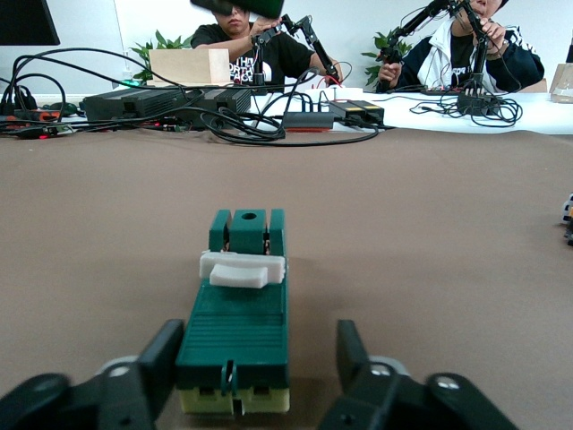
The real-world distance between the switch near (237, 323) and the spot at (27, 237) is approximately 23.2 centimetres.
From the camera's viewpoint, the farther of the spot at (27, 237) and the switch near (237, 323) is the spot at (27, 237).
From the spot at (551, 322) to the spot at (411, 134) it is 45.4 centimetres.
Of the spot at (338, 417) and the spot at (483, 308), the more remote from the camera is the spot at (483, 308).
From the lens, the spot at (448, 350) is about 17.0 centimetres away.
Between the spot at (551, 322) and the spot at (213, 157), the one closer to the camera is the spot at (551, 322).
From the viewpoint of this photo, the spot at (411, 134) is 58.9 centimetres away.
